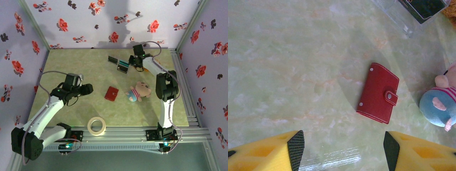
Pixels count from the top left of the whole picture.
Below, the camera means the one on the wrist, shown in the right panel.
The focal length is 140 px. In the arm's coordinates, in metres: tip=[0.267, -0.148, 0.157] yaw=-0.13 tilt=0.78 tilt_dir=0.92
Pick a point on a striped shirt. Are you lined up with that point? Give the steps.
Striped shirt: at (451, 91)
Spot straight below the gripper: (303, 114)
Offset right in the image ≈ 0.300 m
Offset up in the image ≈ 0.049 m
Image right, in the arm's axes = (cos(yaw), sin(yaw)) = (cos(-0.13), sin(-0.13)) = (0.992, -0.130)
Image up, in the arm's axes = (-sin(yaw), cos(yaw)) = (0.130, 0.992)
Move = offset right * image right + offset up * image up = 0.300 * (0.992, -0.130) + 0.049 * (0.130, 0.992) = (0.304, 0.010) m
New position = tip + move = (0.267, -0.148) + (0.304, 0.010) = (0.571, -0.138) m
Distance to move = sqrt(0.304^2 + 0.010^2) = 0.304 m
Lined up (within 0.02 m)? 0.304 >= 0.02, so no
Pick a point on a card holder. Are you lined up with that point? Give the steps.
Card holder: at (377, 93)
Spot straight below the gripper: (303, 114)
Offset right in the image ≈ 0.134 m
Offset up in the image ≈ 0.040 m
Image right, in the arm's axes = (cos(yaw), sin(yaw)) = (cos(-0.13), sin(-0.13)) = (0.992, -0.130)
Image up, in the arm's axes = (-sin(yaw), cos(yaw)) = (0.130, 0.992)
Move = offset right * image right + offset up * image up = 0.134 * (0.992, -0.130) + 0.040 * (0.130, 0.992) = (0.138, 0.022) m
New position = tip + move = (0.267, -0.148) + (0.138, 0.022) = (0.405, -0.126) m
Distance to move = sqrt(0.138^2 + 0.022^2) = 0.140 m
Lined up (within 0.02 m)? 0.140 >= 0.02, so no
